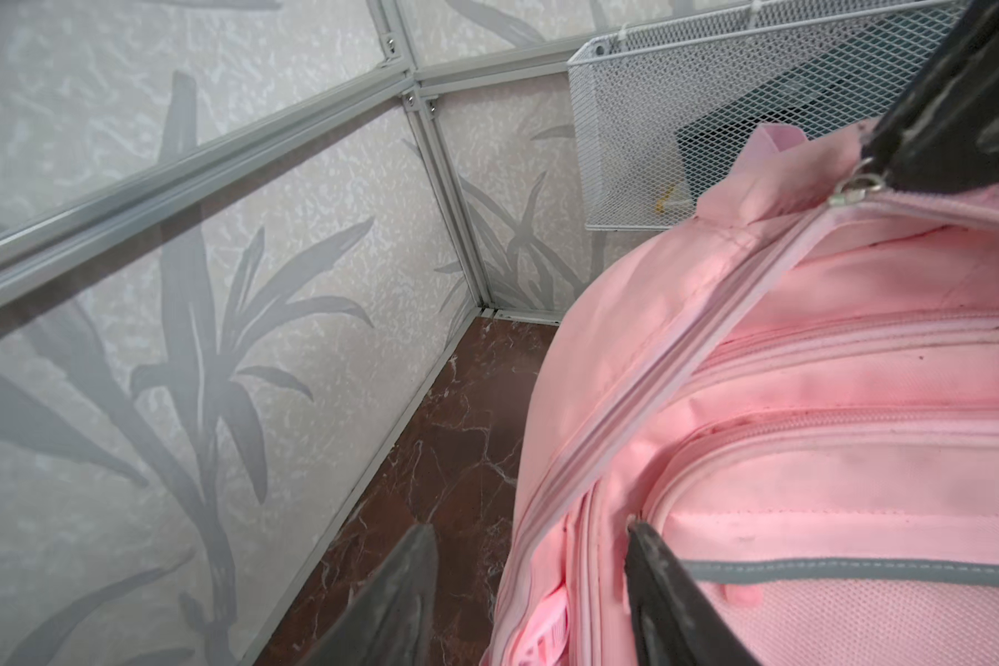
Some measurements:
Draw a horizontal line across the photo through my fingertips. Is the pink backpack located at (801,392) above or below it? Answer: Above.
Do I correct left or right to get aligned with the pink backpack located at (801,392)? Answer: Right.
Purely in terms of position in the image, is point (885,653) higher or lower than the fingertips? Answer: Lower.
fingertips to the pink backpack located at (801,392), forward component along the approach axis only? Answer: ~4.9 centimetres.
